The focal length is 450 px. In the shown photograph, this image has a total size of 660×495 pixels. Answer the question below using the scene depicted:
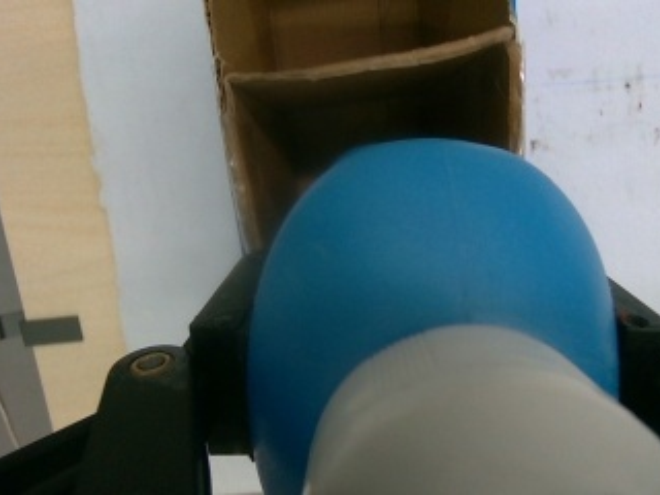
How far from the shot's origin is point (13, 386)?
1.138m

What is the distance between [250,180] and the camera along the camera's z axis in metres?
0.167

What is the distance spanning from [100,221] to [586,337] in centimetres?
35.2

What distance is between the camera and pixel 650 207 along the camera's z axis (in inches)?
12.26

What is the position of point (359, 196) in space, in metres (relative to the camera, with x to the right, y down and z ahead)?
(0.005, -0.009, 0.079)

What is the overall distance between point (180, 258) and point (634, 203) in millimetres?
339

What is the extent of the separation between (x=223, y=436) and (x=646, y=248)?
350mm

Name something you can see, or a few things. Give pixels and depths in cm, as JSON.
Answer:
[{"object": "cardboard divider", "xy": [372, 69], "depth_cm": 14.8}]

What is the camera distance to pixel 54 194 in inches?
13.72

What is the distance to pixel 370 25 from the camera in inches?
11.55

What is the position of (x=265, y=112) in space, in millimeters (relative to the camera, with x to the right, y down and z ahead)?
(-31, -65, 220)

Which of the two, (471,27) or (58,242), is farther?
(58,242)

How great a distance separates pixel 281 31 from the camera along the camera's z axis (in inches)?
11.69

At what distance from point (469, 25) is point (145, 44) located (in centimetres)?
23.2

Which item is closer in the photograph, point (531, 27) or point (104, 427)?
point (104, 427)

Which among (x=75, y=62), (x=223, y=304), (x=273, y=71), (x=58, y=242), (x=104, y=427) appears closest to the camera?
(x=104, y=427)

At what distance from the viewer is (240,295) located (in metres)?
0.091

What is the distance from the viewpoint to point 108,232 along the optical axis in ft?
1.147
